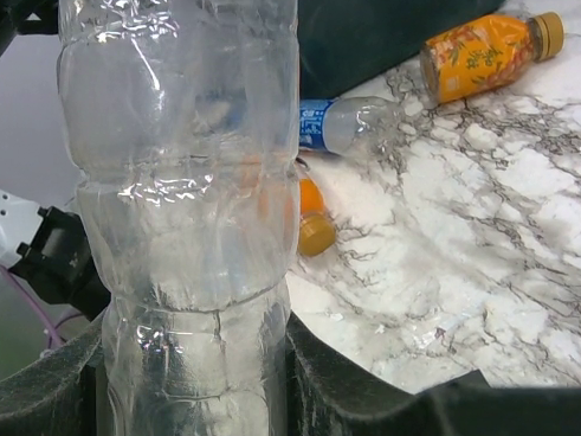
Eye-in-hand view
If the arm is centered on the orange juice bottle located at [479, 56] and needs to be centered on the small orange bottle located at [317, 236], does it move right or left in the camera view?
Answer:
left
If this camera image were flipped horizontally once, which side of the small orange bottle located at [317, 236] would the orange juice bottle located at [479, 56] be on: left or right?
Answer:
left
